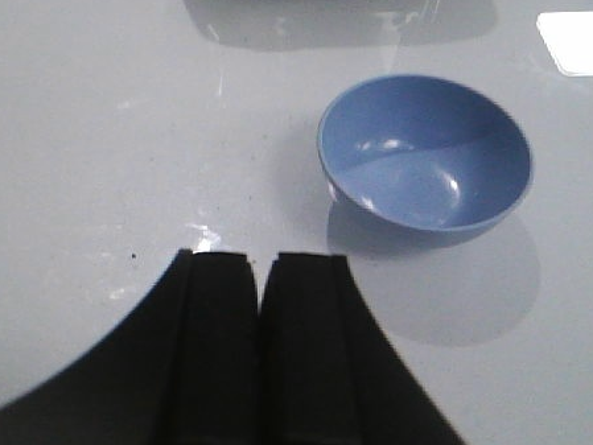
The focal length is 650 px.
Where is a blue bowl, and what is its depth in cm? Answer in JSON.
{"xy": [418, 149], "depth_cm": 47.0}
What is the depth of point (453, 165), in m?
0.46
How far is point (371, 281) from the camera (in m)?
0.41
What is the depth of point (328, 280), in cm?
10.7
